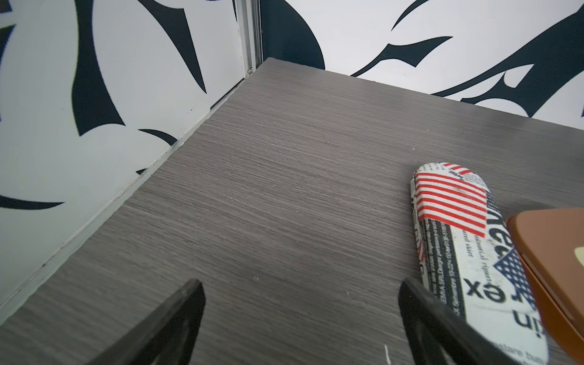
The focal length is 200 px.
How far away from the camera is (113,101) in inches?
8.81

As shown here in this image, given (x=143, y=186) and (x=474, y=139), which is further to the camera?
(x=474, y=139)

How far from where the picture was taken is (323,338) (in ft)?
0.451

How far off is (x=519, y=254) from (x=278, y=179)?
217 mm

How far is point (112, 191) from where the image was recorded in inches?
9.54

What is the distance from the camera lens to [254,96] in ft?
1.106

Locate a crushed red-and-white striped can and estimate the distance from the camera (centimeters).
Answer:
(457, 245), 15.5 centimeters

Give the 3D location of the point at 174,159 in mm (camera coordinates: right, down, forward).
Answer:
(-142, -19, 238)

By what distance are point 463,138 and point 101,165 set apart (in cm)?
47.6

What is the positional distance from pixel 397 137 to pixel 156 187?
309 mm

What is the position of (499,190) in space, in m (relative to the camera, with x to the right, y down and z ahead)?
(0.241, 0.016, 0.241)

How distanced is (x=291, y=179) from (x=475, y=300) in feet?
0.557

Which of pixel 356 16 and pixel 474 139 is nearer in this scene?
pixel 474 139

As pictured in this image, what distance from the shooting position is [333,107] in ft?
1.092

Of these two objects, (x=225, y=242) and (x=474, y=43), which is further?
(x=474, y=43)

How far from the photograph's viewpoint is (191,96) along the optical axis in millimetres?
324

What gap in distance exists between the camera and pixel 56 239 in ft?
0.662

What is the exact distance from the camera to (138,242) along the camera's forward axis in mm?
173
